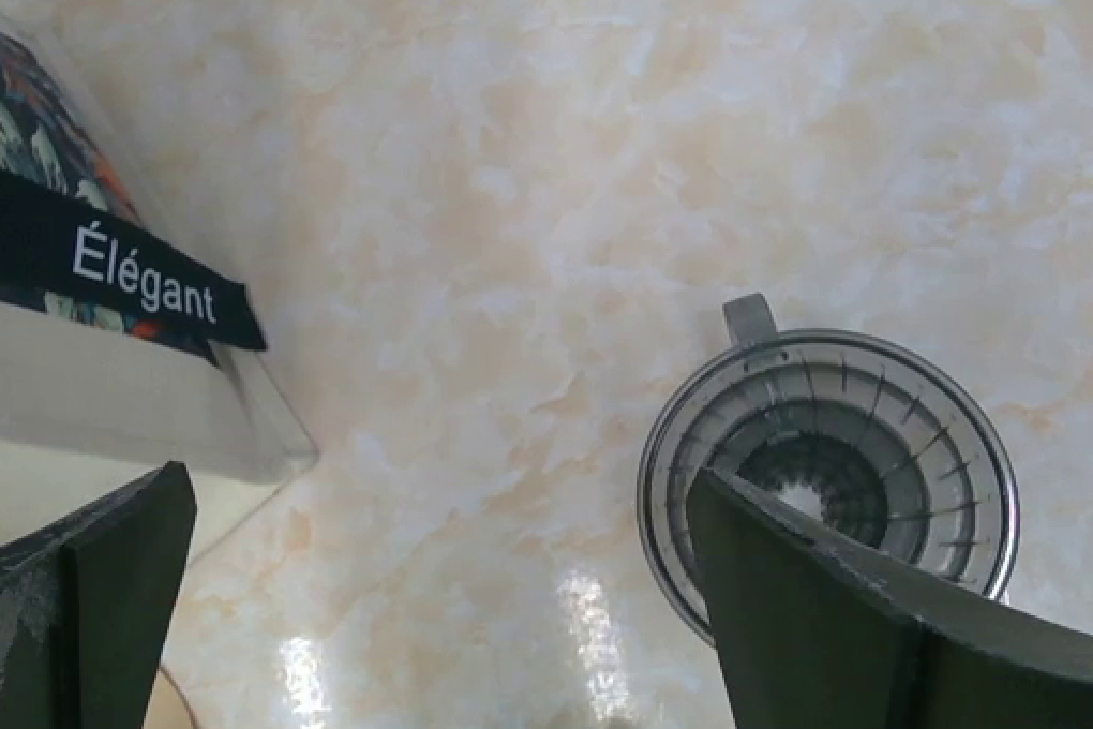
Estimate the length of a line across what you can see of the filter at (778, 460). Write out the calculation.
Real size ≈ 10.1 cm
Opposite edges: (639, 482), (993, 427)
Apparent size = √((993 − 639)² + (482 − 427)²) = 358 px
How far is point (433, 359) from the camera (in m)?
0.39
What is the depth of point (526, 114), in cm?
39.3
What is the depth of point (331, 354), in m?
0.41
